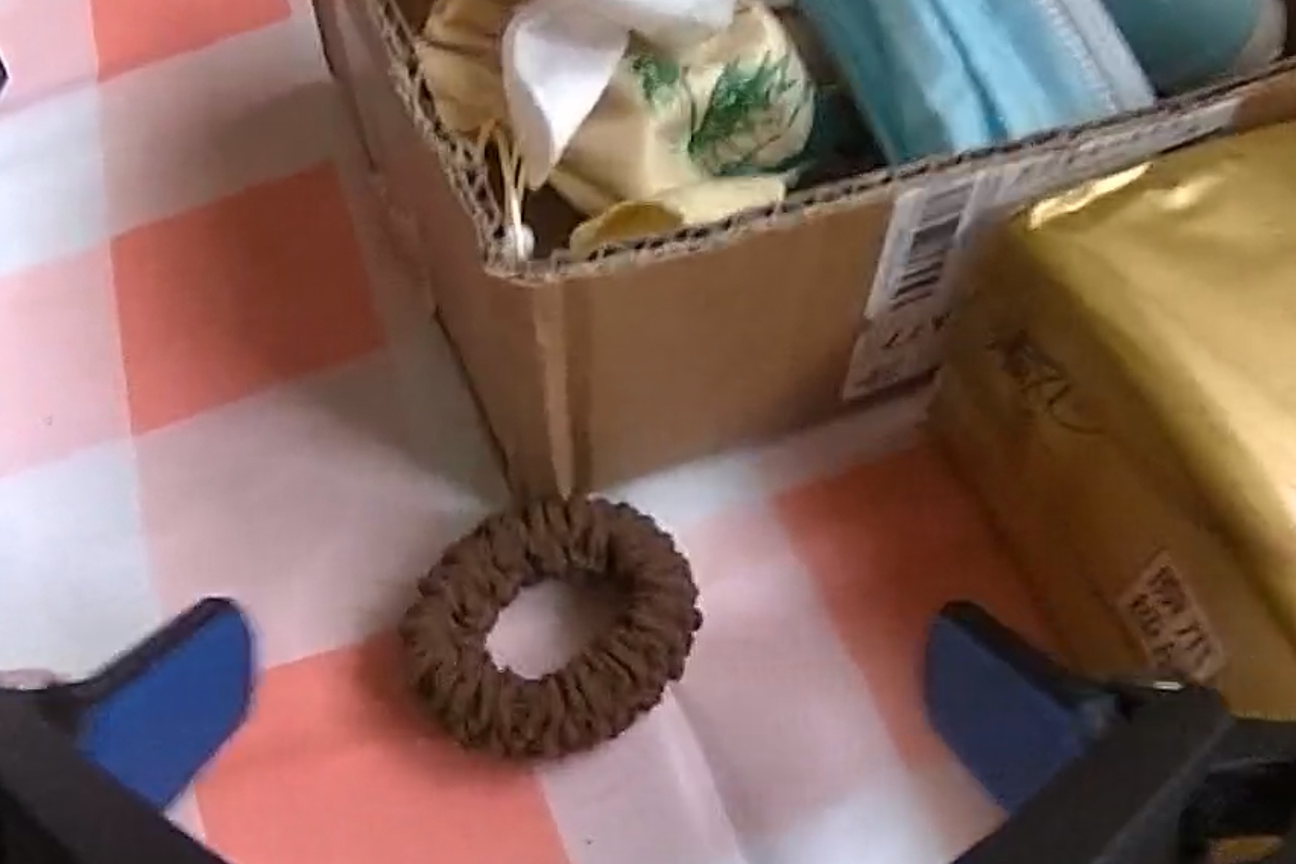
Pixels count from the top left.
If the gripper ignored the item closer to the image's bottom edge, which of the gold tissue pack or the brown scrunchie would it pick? the gold tissue pack
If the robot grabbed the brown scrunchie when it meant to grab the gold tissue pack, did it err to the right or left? left
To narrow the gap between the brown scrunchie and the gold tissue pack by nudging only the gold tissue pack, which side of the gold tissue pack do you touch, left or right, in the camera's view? right
